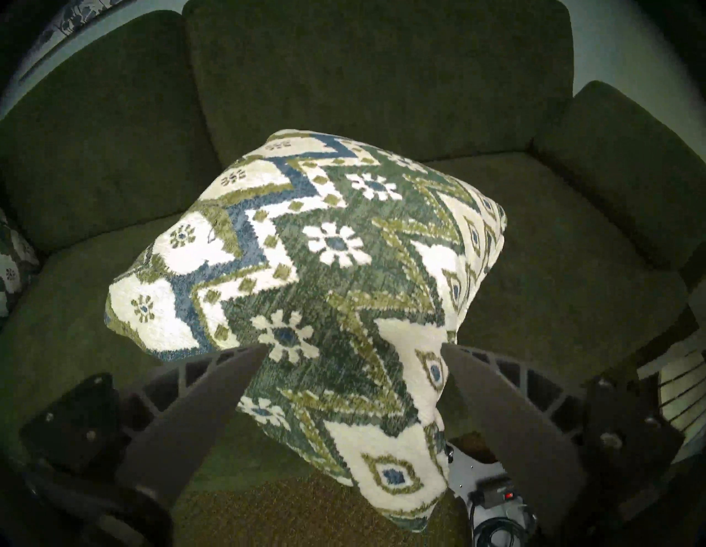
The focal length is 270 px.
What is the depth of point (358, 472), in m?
0.189
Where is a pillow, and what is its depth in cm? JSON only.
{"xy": [325, 286], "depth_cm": 20.8}
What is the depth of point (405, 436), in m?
0.184
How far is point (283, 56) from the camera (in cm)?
47.0
